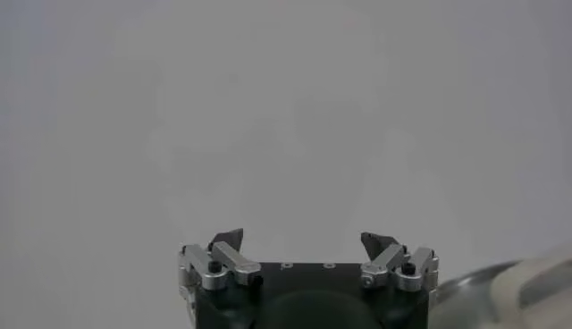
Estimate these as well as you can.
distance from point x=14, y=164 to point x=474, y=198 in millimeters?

774

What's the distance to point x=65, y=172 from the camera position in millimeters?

507

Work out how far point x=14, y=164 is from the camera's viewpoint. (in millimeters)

514

